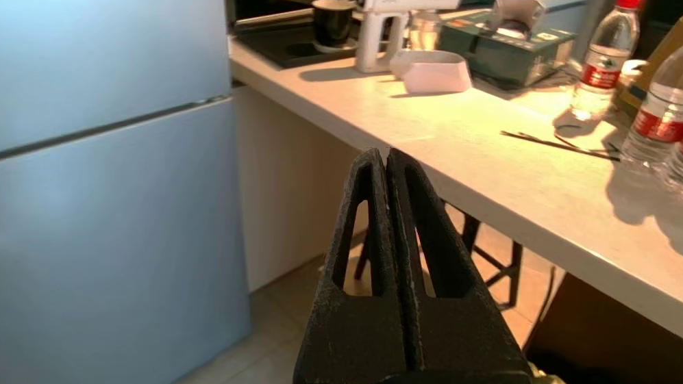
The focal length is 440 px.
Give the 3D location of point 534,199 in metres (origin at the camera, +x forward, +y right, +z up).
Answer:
(0.572, 0.251, -0.009)

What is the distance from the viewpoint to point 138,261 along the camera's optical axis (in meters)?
0.936

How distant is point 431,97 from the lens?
0.820 meters

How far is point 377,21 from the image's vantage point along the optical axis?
861 mm

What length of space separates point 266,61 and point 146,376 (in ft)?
2.715

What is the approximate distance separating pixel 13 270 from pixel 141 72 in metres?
0.407

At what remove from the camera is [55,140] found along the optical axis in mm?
724

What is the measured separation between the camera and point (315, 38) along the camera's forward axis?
3.310 ft

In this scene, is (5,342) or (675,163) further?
(5,342)

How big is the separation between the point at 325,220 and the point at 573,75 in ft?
2.751

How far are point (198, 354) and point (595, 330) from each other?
1.002 m

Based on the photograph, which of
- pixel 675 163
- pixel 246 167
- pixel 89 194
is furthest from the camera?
pixel 246 167

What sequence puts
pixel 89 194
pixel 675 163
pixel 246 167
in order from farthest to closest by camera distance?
1. pixel 246 167
2. pixel 89 194
3. pixel 675 163

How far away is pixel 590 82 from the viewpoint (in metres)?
0.734

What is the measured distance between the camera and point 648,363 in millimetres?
972

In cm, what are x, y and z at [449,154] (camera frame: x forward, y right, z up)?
(65.0, 15.9, 5.6)

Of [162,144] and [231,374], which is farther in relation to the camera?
[231,374]

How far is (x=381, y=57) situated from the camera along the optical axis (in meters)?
0.915

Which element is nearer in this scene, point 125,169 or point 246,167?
point 125,169

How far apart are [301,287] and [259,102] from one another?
2.422ft

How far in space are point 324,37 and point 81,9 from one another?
48.6 centimetres

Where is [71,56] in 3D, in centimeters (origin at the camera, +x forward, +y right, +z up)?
(67.5, -41.6, 20.9)

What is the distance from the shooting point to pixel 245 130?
3.516 feet
